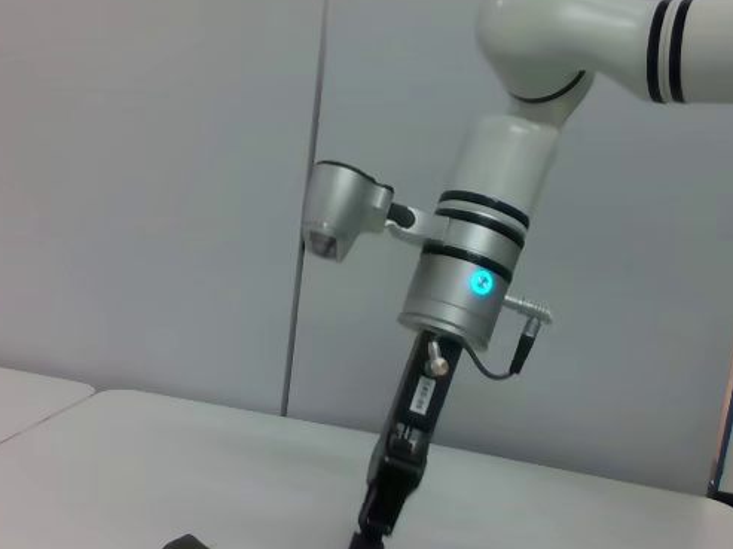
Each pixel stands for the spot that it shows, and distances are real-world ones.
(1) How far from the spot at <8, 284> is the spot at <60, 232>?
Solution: 0.079 metres
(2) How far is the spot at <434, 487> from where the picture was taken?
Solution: 0.715 metres
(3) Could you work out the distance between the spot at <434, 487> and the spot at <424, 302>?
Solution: 0.267 metres
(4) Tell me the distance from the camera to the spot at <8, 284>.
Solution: 0.881 metres
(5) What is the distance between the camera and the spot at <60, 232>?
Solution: 0.863 metres
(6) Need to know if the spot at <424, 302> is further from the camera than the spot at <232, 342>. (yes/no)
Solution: No
